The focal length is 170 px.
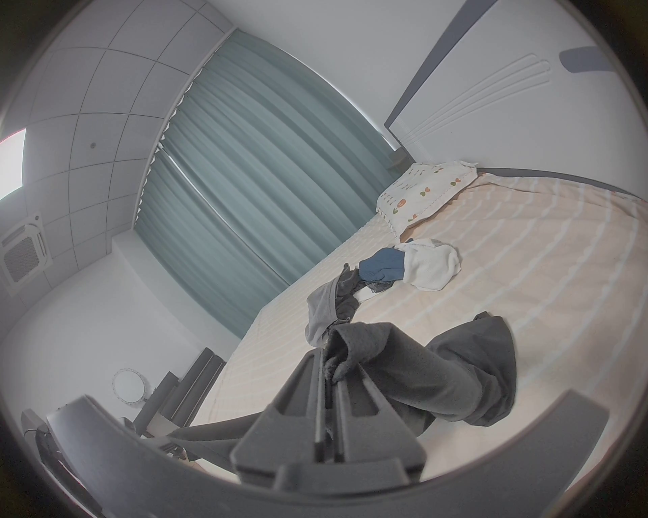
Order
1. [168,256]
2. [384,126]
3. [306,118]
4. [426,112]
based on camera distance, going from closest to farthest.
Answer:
[426,112], [384,126], [306,118], [168,256]

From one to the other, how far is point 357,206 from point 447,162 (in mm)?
914

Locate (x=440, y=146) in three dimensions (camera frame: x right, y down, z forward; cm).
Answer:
(55.0, -53.1, 63.2)

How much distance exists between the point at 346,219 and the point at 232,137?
141.4cm

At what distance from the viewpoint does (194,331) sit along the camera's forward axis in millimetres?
2192

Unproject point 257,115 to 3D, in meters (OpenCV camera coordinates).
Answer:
(-0.618, -1.344, 1.285)

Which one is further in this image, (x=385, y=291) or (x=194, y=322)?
(x=194, y=322)

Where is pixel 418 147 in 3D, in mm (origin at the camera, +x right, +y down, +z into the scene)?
(561, -657, 841)

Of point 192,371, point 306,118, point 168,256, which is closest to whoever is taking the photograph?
point 306,118

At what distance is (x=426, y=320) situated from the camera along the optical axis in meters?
0.331

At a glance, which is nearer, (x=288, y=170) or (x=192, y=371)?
(x=288, y=170)

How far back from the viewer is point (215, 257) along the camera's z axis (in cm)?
199.4

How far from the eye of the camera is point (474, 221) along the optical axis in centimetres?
40.2

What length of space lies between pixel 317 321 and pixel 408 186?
805mm

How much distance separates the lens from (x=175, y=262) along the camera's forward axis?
217.3cm

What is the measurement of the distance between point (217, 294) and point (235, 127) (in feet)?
6.997

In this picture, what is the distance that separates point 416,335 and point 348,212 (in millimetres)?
1385

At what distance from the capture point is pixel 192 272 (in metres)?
2.188

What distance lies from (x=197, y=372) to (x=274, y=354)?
223.8cm

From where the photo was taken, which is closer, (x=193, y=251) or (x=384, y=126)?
(x=384, y=126)

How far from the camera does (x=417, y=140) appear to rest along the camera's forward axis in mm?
782

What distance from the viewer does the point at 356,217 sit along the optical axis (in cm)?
158.3

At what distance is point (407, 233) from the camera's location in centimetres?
64.0
